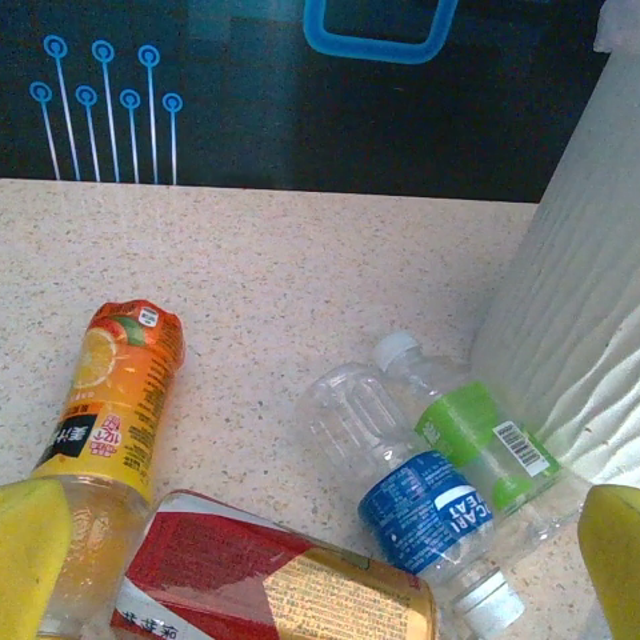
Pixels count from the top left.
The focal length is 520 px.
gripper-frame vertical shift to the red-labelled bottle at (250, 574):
down: 13.1 cm
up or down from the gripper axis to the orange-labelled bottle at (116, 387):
down
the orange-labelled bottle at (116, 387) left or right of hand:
left
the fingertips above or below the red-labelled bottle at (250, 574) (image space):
above
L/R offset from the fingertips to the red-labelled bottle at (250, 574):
left: 3.2 cm
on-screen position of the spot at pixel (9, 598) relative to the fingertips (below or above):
below
